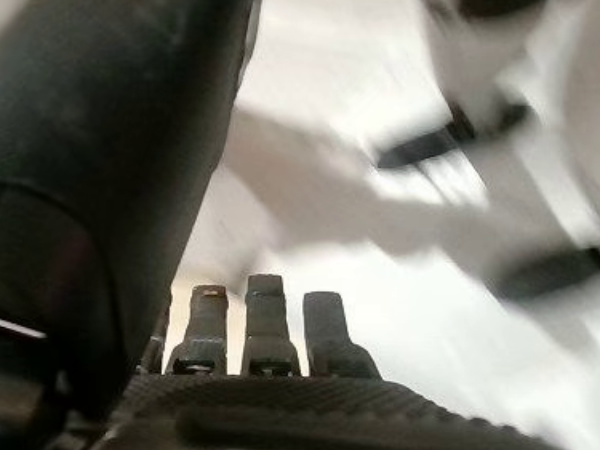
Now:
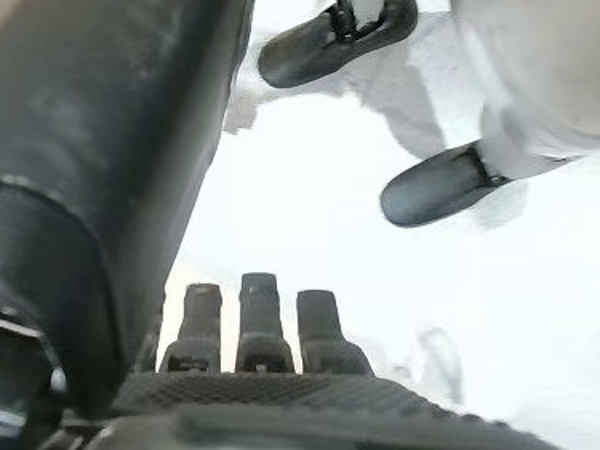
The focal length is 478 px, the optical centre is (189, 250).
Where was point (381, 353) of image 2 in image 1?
out of view
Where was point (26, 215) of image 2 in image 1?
on the gripper
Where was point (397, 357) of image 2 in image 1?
out of view
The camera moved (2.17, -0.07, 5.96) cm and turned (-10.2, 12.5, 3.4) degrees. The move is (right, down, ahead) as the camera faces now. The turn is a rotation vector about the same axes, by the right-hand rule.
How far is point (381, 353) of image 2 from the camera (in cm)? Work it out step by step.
In image 1: out of view, so can't triangulate
Estimated depth ≈ 64.5 cm
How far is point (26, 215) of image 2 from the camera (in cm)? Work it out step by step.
In image 1: it moves with the camera, so can't triangulate
Estimated depth ≈ 5.6 cm
